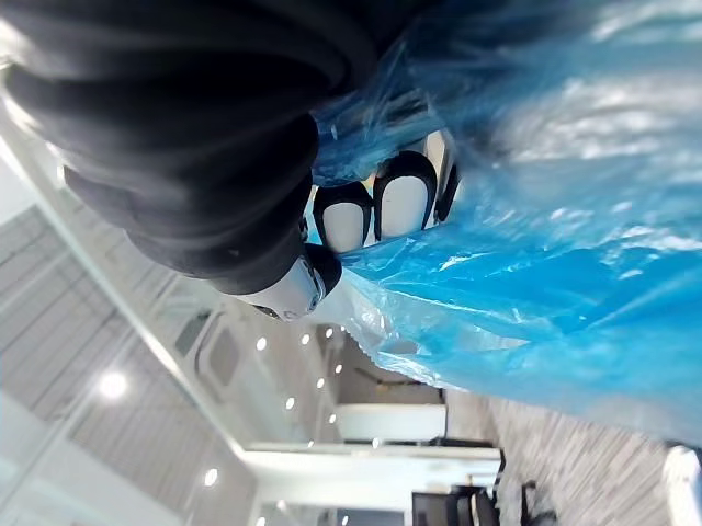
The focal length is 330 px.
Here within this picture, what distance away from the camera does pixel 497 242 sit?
13.6 cm

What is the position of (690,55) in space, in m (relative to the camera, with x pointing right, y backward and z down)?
(0.090, -0.082, -0.057)

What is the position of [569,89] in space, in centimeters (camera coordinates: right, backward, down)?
(6.6, -9.6, -5.4)

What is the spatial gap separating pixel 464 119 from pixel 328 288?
0.072 meters

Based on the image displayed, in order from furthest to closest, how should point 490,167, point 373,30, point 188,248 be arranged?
point 490,167
point 188,248
point 373,30

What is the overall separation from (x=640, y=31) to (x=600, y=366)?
11.1 cm

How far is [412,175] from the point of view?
102 millimetres

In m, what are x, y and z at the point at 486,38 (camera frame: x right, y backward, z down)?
(0.033, -0.075, -0.054)

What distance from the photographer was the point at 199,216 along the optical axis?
2.57 inches

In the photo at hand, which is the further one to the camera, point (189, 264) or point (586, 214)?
point (586, 214)

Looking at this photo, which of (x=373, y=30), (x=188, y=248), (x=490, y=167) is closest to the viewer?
(x=373, y=30)

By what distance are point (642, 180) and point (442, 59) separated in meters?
0.082

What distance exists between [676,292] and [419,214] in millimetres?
100

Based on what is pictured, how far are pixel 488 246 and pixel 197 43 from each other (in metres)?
0.123

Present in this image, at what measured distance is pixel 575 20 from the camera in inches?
3.11

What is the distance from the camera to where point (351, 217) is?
11.1 centimetres

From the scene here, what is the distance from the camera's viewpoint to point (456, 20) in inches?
2.87

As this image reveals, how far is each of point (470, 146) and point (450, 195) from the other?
1.8cm

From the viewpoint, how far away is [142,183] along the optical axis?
58 mm

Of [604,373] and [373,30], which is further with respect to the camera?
[604,373]

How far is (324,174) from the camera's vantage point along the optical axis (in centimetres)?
10.2

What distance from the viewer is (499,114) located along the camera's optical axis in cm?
9.8

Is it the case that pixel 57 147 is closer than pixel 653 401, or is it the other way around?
pixel 57 147
